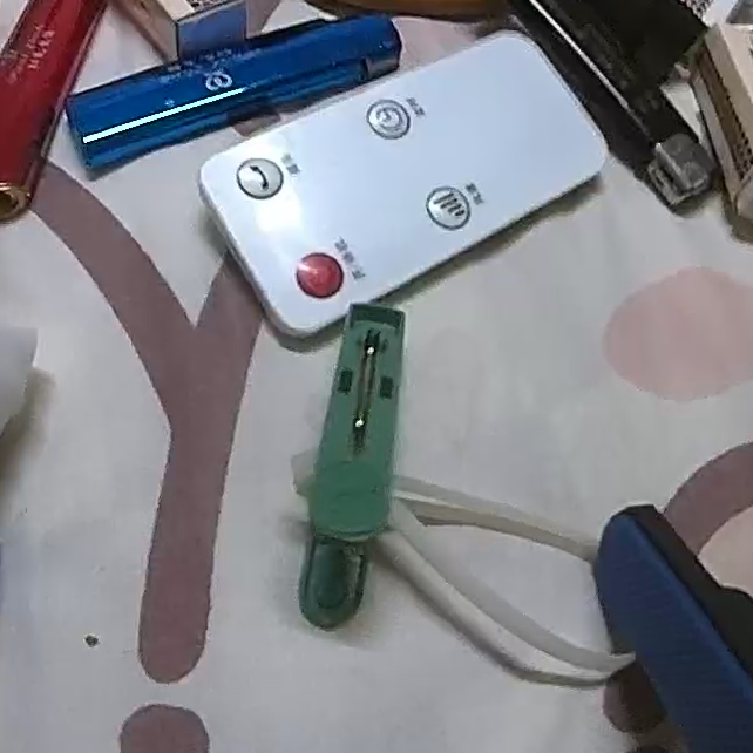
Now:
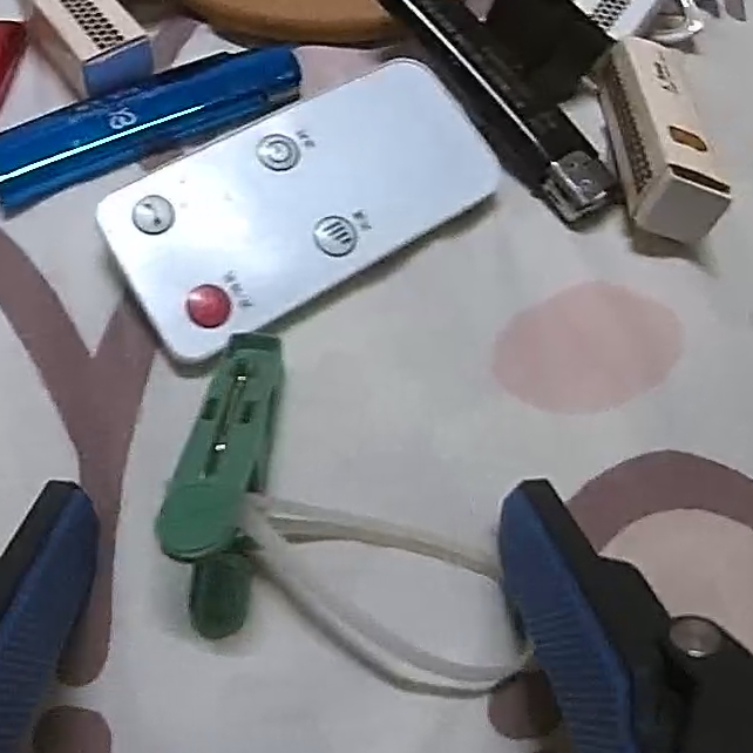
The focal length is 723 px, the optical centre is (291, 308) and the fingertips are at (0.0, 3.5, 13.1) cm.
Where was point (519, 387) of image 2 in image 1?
[629, 371]
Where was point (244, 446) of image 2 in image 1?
[385, 422]
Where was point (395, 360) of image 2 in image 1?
[507, 339]
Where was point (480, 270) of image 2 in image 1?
[587, 250]
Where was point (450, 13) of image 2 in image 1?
out of view
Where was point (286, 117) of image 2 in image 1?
[396, 84]
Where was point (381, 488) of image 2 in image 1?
[496, 472]
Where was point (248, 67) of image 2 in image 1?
[344, 34]
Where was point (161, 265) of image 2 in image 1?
[269, 231]
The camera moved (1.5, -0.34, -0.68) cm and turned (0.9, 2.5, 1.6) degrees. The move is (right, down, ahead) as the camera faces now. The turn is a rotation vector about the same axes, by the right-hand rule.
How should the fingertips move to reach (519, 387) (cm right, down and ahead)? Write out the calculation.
Same point in image 1: (629, 371)
Lens distortion: too large to triangulate
Estimated depth ≈ 13.6 cm
Right of the camera ≈ 4.5 cm
Down from the camera ≈ 1.6 cm
From the fingertips = (right, down, depth) - fingertips = (4.5, 1.6, 13.6) - (0.0, 3.5, 13.1) = (4.5, -1.9, 0.5) cm
Would closing now pinch that exact spot? maybe
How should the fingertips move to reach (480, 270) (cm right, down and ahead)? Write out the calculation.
Same point in image 1: (587, 250)
Lens distortion: too large to triangulate
Estimated depth ≈ 15.0 cm
Right of the camera = (x - centre x) · depth / focal length = (480 - 291) · 15.0 / 723 = 3.9 cm
Down from the camera = (y - centre y) · depth / focal length = (270 - 308) · 15.0 / 723 = -0.8 cm
From the fingertips = (right, down, depth) - fingertips = (3.9, -0.8, 15.0) - (0.0, 3.5, 13.1) = (3.9, -4.3, 1.9) cm
Would closing now pinch that exact spot? no
